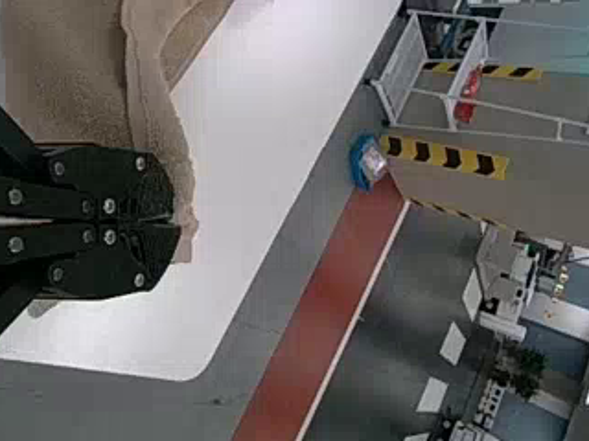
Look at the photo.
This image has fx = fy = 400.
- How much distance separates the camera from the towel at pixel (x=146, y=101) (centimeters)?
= 36.1
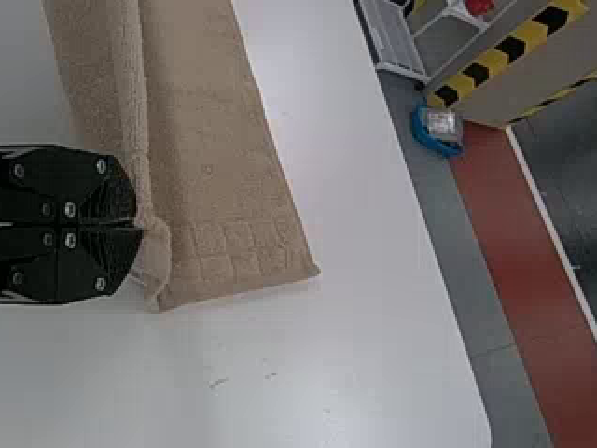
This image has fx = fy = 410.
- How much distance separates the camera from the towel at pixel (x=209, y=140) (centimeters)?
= 39.2
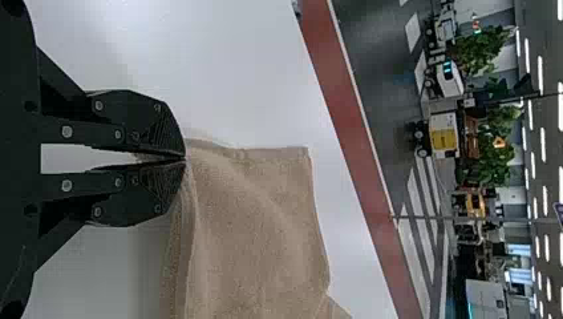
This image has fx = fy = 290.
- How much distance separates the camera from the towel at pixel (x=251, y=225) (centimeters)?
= 33.9
